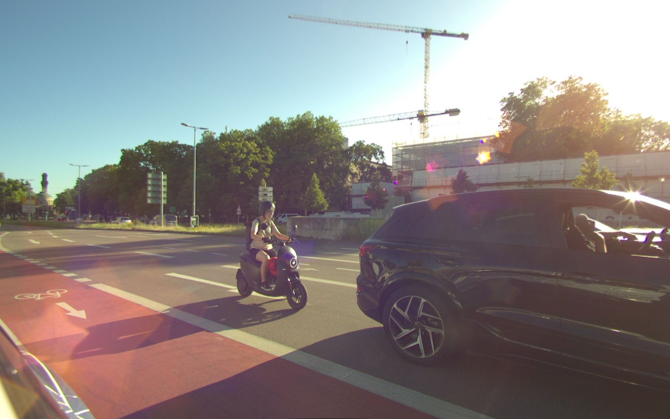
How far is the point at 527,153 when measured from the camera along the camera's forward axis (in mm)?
52399

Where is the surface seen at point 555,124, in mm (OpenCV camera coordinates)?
(30914, -11168, 47624)

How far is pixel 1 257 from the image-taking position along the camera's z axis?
12.7 meters

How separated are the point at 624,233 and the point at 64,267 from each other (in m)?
12.8

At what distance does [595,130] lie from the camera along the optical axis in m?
51.2

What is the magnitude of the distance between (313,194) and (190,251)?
27557 mm

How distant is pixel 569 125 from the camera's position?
171 feet

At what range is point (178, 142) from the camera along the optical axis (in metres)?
78.5

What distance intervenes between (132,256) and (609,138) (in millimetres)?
55724

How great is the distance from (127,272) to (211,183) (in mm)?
52845

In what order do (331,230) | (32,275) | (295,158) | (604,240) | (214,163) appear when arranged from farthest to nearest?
(295,158) > (214,163) > (331,230) > (32,275) > (604,240)

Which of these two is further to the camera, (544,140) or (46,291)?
(544,140)

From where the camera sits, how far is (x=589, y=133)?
176 ft

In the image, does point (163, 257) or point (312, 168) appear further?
point (312, 168)

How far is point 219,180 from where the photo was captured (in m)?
62.6

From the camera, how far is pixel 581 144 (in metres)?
48.0

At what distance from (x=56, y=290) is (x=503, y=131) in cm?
6536

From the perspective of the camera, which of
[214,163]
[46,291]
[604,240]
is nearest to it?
[604,240]

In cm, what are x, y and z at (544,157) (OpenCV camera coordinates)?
(3020, -695, 4901)

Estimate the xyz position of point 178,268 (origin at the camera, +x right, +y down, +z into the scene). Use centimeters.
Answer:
(-417, 162, 961)

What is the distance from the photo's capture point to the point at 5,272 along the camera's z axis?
373 inches

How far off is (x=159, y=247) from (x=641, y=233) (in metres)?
16.6
